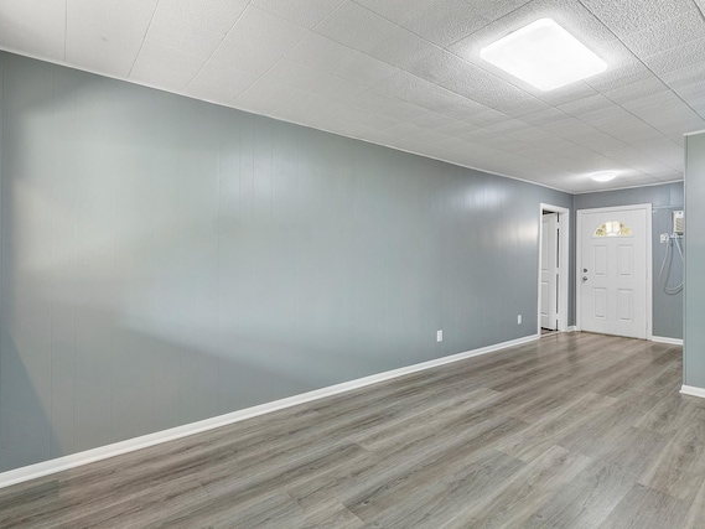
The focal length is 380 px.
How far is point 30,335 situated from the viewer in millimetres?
2326

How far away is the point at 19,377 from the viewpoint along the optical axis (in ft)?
7.54

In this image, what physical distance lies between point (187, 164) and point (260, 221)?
0.67 metres

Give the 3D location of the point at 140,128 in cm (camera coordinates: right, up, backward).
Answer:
(-144, 93, -266)

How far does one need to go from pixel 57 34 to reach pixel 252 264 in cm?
177

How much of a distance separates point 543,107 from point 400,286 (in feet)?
7.04

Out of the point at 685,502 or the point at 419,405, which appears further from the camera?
the point at 419,405

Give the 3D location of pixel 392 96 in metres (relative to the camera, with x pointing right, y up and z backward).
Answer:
(0.29, 1.23, -2.76)

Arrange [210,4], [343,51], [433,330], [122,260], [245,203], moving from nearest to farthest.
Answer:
1. [210,4]
2. [343,51]
3. [122,260]
4. [245,203]
5. [433,330]

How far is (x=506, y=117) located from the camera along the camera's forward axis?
3136 millimetres

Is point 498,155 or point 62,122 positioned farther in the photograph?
point 498,155

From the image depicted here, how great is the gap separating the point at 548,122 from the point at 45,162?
3.68 m

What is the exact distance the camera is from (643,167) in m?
4.71

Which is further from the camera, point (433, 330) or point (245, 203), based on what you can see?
point (433, 330)

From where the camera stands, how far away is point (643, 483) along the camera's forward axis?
2101mm

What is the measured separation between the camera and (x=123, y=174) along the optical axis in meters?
2.60

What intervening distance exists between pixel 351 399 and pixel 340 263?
1257 mm

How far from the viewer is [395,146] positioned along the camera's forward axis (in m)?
4.05

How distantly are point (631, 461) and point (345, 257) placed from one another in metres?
2.63

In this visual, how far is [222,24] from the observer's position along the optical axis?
6.48 feet

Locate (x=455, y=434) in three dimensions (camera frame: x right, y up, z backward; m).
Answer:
(0.76, -1.24, -2.75)

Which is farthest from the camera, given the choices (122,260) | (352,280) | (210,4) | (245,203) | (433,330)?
(433,330)

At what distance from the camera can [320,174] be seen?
3.52 meters
